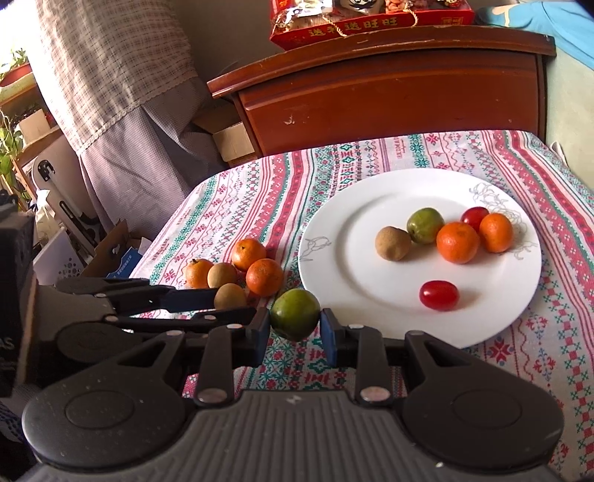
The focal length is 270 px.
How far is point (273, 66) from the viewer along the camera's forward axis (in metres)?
0.294

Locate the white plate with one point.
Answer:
[334, 259]

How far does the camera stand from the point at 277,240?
27.8 cm

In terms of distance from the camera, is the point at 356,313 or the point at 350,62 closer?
the point at 356,313

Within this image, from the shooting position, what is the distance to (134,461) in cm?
3.2

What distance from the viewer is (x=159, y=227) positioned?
1.982 feet

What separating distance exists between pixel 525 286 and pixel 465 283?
0.047 metres

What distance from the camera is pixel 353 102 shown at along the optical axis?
1.044ft

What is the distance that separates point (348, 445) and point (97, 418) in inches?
2.06

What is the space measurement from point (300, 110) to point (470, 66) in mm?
241

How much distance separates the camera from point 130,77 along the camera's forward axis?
1.324ft

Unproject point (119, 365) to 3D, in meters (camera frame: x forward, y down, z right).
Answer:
(0.060, 0.032, -0.048)

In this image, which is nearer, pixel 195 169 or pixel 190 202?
pixel 190 202

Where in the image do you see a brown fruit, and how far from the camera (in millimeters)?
(392, 243), 194 millimeters

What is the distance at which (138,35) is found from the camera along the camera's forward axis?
0.379 metres

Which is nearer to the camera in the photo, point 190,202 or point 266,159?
point 266,159

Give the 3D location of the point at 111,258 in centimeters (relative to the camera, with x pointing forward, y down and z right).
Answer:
(54.0, 2.0, -41.8)

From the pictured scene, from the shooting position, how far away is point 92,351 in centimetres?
10.0

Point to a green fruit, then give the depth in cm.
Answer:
(294, 318), 13.8 cm

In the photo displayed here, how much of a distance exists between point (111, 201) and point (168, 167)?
18.5cm
